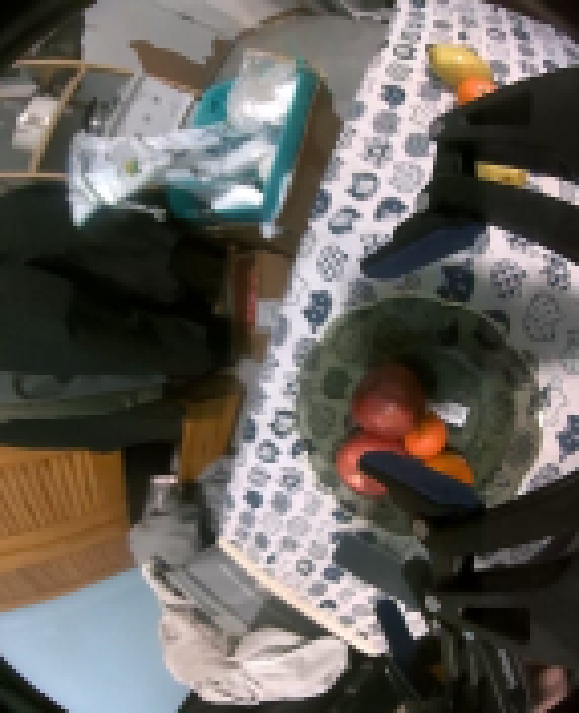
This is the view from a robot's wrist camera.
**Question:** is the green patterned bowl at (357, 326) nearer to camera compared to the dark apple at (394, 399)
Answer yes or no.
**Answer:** No

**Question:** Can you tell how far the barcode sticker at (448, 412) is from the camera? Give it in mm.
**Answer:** Approx. 248 mm

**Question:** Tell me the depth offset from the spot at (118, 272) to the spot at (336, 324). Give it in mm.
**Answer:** Approx. -141 mm

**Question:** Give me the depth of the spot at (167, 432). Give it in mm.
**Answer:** Approx. 559 mm

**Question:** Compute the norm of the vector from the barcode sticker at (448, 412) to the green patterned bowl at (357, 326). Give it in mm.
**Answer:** Approx. 129 mm

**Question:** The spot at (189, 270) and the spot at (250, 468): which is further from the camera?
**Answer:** The spot at (189, 270)

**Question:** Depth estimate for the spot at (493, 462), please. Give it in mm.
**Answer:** Approx. 221 mm

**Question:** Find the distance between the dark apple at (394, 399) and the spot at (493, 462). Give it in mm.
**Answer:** Approx. 143 mm

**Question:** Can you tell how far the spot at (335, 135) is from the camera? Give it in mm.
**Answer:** Approx. 426 mm

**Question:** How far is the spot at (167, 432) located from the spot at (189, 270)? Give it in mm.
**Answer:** Approx. 345 mm

